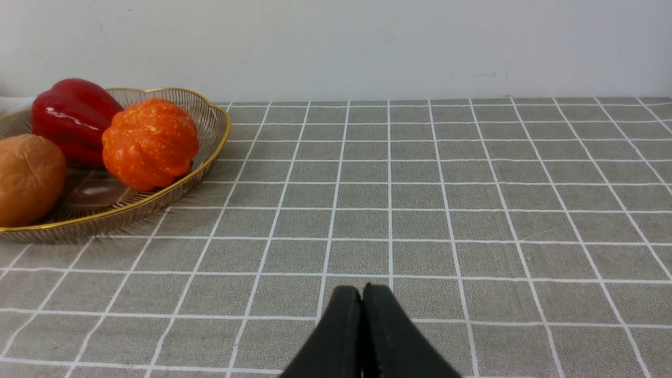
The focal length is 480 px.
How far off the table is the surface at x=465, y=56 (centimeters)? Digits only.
4.9
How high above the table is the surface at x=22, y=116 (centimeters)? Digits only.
4.0
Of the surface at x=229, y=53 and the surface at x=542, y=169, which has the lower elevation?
surface at x=542, y=169
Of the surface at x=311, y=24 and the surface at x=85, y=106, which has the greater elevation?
surface at x=311, y=24
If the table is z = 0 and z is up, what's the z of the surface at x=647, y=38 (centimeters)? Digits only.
6.5
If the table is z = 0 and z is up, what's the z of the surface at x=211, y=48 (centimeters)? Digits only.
6.4
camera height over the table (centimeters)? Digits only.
23.8
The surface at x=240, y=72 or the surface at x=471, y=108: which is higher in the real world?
surface at x=240, y=72
